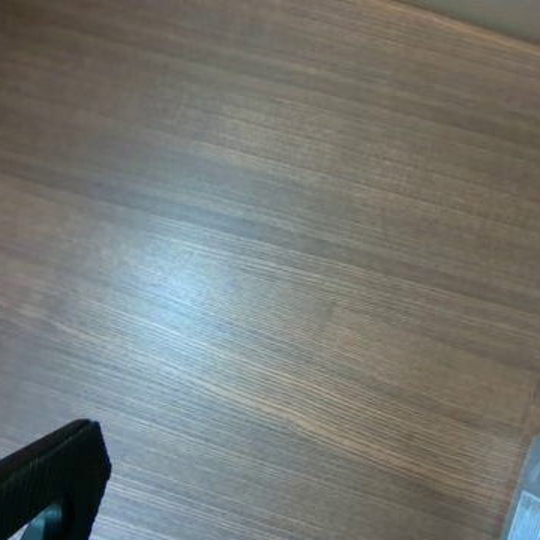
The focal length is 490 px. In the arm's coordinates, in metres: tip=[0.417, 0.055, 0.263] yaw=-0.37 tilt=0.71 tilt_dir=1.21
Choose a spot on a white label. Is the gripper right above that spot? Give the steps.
White label: pixel (534, 510)
Spot straight below the gripper: (340, 408)
Offset right in the picture ≈ 0.138 m
Offset up in the picture ≈ -0.069 m
Picture right, in the arm's axes = (cos(yaw), sin(yaw)) = (cos(-0.37), sin(-0.37)) = (0.932, -0.362)
Picture up, in the arm's axes = (-sin(yaw), cos(yaw)) = (0.362, 0.932)
Move = offset right · picture right + offset up · picture up = 0.138 · (0.932, -0.362) + (-0.069) · (0.362, 0.932) = (0.104, -0.114) m
Goal = tip + move = (0.417, 0.055) + (0.104, -0.114) = (0.521, -0.059) m
Distance to move = √(0.104² + (-0.114)²) = 0.154 m
Lined up (within 0.02 m)? 0.154 ≥ 0.02, so no
